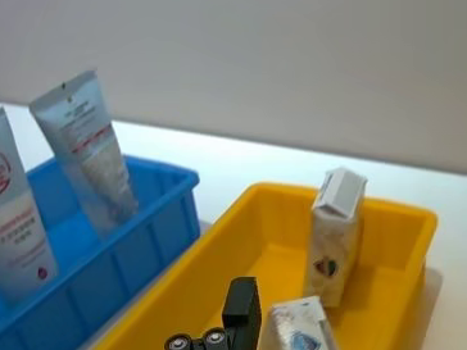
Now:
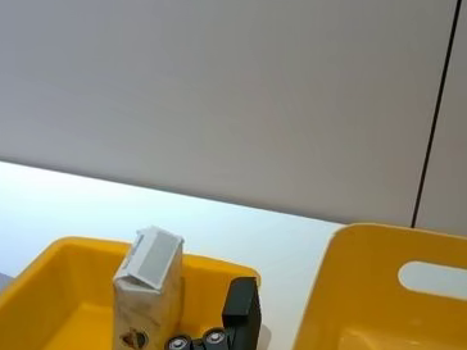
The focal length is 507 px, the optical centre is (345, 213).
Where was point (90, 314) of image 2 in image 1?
[276, 253]
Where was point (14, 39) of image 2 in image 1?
[205, 18]
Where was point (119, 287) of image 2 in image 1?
[317, 216]
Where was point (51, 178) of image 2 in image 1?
[232, 144]
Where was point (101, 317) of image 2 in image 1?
[286, 255]
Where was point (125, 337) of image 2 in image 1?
[318, 264]
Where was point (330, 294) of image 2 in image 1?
out of view
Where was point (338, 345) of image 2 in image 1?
out of view
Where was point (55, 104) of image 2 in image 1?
[236, 76]
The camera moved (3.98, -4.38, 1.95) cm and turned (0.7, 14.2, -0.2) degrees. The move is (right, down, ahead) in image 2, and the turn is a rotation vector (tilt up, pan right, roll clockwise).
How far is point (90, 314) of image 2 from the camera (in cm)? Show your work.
In image 1: (276, 253)
Lens distortion: small
Corrected for the turn = (276, 253) rotated by (-0.7, -14.2, 0.2) degrees = (140, 262)
Shift in y = 262 − 314 = -52 px
Pixels from centre = 262 − 213 = 49 px
Depth = (focal length × move down − pixels from centre × move ahead) / shift = (507 × (-4.38) − 49 × 1.95) / (-52) = (-2220.66 − 95.55) / (-52) = -2316.21 / (-52) = 44.5 cm
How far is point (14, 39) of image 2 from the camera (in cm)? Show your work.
In image 1: (205, 18)
Lens distortion: too large to triangulate
Depth by eye ≈ 53.8 cm
